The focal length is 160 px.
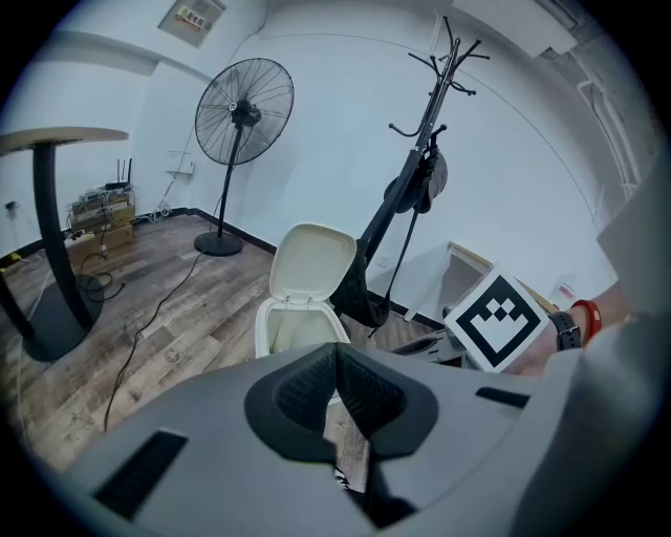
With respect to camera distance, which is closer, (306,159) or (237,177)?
(306,159)

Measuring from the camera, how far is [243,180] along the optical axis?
1270 mm

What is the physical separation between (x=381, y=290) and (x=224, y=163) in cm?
157.7

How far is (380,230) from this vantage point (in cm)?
63.1

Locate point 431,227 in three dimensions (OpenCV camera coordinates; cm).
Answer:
(74.7, -28.4, 109.0)

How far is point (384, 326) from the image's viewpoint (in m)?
1.146

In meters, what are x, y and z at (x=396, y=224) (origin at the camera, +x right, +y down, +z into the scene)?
(0.478, -0.297, 1.142)

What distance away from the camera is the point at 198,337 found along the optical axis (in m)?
0.545

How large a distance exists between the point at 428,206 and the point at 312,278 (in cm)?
54.2

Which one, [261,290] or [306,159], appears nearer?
[261,290]

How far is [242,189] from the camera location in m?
1.300

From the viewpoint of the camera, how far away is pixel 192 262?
909 millimetres

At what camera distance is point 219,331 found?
2.034 ft

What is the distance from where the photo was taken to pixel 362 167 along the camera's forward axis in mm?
1060

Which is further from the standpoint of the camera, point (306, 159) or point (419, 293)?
point (419, 293)

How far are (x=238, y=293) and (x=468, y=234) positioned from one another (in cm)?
171.1

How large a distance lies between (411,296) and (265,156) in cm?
176.2
